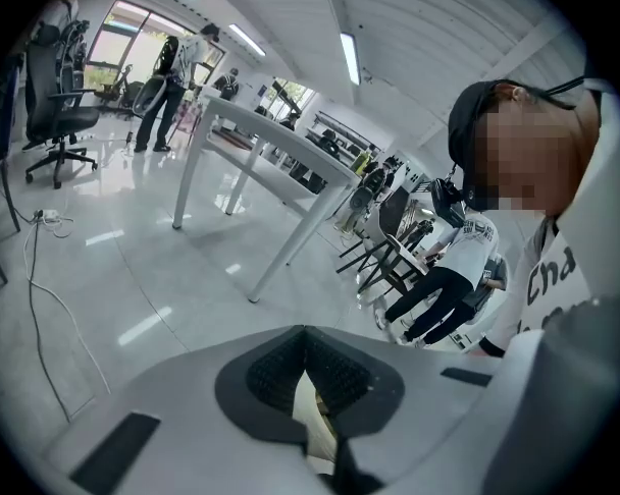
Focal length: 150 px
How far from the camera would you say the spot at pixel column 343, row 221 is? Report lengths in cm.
319.6 centimetres
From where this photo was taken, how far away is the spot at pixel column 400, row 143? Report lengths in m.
3.198 metres
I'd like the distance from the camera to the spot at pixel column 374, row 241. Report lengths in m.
1.488 metres
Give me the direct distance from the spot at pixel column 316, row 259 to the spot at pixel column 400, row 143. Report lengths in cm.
389.5 centimetres
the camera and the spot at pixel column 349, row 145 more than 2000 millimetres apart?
Yes
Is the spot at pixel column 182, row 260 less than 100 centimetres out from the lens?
Yes
